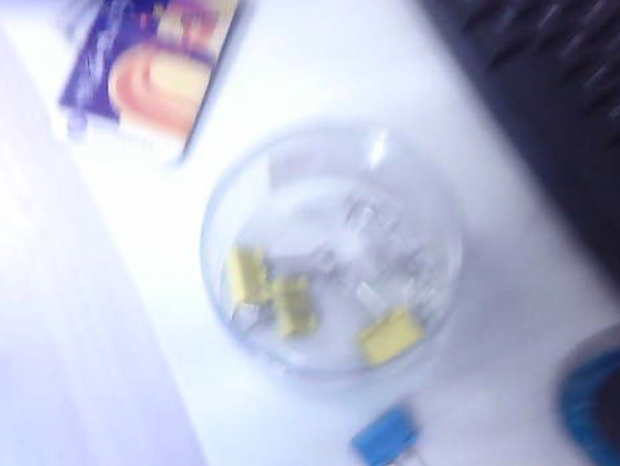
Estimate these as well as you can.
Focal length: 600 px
Q: I'd like the distance from the camera to point (402, 432).
A: 0.256 meters
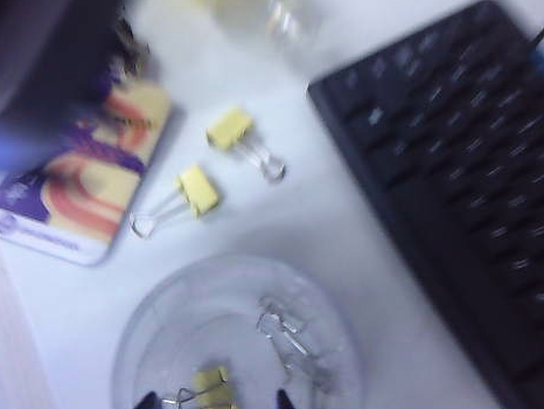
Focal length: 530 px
Q: I'd like the distance from the camera to point (459, 50).
A: 0.324 meters
